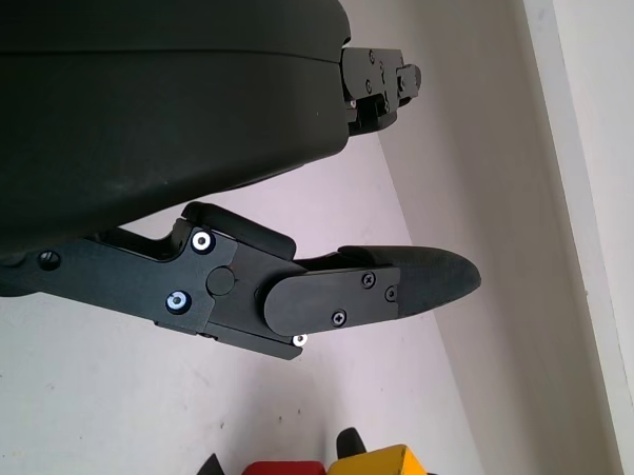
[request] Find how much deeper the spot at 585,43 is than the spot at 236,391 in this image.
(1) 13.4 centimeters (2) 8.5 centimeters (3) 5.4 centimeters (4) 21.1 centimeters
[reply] 1
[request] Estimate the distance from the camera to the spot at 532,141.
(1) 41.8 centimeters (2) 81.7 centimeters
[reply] 1
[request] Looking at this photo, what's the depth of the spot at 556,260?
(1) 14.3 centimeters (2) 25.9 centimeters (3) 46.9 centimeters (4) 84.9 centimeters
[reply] 3
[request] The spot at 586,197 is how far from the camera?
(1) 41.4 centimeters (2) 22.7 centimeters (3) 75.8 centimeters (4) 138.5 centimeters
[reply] 1
